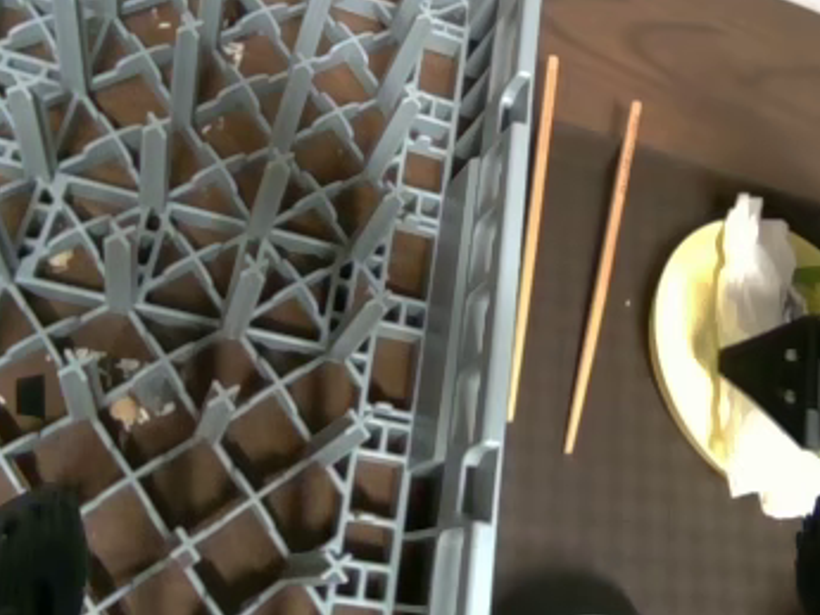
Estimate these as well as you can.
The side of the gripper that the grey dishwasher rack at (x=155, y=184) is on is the left.
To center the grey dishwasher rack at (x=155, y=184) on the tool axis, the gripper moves 0.137 meters left and 0.058 meters down.
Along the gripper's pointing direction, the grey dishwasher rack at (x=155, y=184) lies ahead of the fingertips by 0.270 meters.
